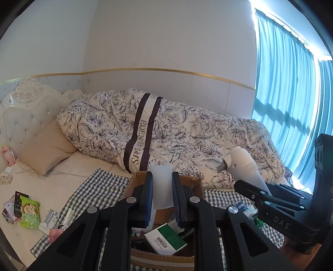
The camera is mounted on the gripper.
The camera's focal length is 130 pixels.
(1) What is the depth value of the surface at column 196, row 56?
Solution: The distance from the camera to the surface at column 196, row 56 is 40.5 in.
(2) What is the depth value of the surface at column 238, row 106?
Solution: The distance from the camera to the surface at column 238, row 106 is 45.0 in.
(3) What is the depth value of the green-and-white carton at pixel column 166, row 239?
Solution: The distance from the camera to the green-and-white carton at pixel column 166, row 239 is 10.2 in.
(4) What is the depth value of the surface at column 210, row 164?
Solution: The distance from the camera to the surface at column 210, row 164 is 23.2 in.
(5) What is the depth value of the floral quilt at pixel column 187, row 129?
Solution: The distance from the camera to the floral quilt at pixel column 187, row 129 is 31.7 in.
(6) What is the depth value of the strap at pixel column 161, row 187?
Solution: The distance from the camera to the strap at pixel column 161, row 187 is 4.4 in.
